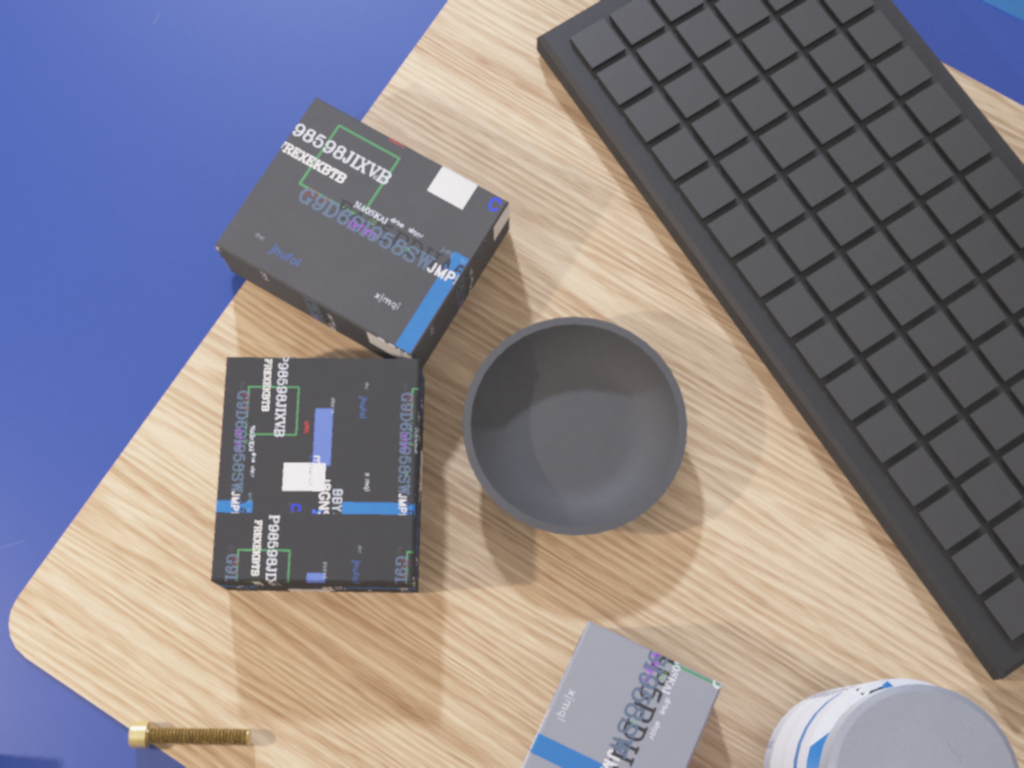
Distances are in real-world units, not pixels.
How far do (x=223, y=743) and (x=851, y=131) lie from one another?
1.086 ft

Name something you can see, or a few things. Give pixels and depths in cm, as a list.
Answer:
- bolt (184, 735): 48.0 cm

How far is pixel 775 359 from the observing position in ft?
1.672

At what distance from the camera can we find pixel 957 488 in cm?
49.6

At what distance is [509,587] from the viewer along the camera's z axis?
0.500 metres

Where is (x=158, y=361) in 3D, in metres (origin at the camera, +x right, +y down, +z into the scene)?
(-0.137, -0.009, 0.525)

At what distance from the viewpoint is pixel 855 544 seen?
1.655 feet

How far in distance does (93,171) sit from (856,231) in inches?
11.91

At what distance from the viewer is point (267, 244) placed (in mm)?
505

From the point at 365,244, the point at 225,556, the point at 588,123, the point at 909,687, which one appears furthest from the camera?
the point at 588,123

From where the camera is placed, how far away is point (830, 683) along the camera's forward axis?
491 millimetres

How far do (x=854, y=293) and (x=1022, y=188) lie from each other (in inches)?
3.15

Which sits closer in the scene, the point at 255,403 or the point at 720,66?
the point at 255,403

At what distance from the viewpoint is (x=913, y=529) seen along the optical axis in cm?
49.2

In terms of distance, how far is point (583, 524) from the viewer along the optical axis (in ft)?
1.610

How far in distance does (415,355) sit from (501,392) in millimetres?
37

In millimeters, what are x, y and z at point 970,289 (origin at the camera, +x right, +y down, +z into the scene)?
(174, -36, 516)

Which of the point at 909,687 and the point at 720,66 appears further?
the point at 720,66
